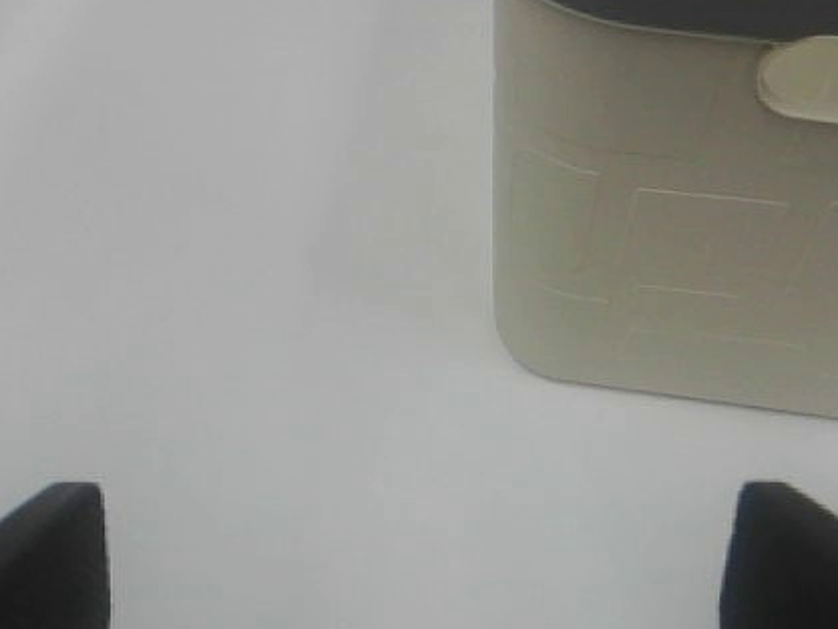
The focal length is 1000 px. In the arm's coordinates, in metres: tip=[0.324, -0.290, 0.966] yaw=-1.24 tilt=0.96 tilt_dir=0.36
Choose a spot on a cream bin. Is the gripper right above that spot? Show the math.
Cream bin: pixel (740, 246)
Where the gripper would land: below the image
Error right in the image ≈ 0.105 m
Error up in the image ≈ 0.152 m
Image right, in the arm's axes = (cos(yaw), sin(yaw)) = (cos(-1.24), sin(-1.24)) = (0.325, -0.946)
Image up, in the arm's axes = (-sin(yaw), cos(yaw)) = (0.946, 0.325)
Move = error right × image right + error up × image up = 0.105 × (0.325, -0.946) + 0.152 × (0.946, 0.325) = (0.178, -0.050) m
New position = tip + move = (0.324, -0.290) + (0.178, -0.050) = (0.502, -0.340) m
Distance to move = √(0.178² + (-0.050)²) = 0.185 m
Lined up (within 0.02 m)? 0.185 ≥ 0.02, so no
